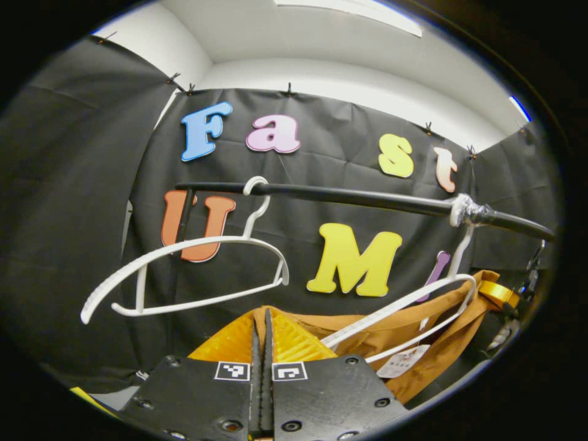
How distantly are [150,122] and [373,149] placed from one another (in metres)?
0.944

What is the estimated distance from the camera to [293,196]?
209 millimetres

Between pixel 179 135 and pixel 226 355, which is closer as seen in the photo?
pixel 226 355

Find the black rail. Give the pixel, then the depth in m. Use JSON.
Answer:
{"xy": [363, 196], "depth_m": 0.171}

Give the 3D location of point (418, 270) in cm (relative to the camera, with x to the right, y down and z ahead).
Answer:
(50.4, 21.7, 64.8)

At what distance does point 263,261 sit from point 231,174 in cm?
36.9

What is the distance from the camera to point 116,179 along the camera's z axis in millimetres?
477

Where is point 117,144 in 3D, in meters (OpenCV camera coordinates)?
(-0.623, -0.327, 0.442)

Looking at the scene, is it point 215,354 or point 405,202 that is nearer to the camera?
point 215,354

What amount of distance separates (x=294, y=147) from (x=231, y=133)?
0.864 feet

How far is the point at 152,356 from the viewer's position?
53.4cm

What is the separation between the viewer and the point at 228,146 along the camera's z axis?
68.8cm

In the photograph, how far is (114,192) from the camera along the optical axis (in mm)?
479

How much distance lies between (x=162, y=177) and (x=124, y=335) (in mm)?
833

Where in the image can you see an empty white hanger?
(192, 270)

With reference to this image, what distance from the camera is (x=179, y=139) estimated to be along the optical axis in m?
0.676

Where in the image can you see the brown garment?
(413, 334)

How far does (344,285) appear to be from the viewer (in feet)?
2.072

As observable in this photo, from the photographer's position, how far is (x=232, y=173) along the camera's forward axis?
68.0 cm

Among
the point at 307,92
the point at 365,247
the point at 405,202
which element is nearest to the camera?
the point at 405,202
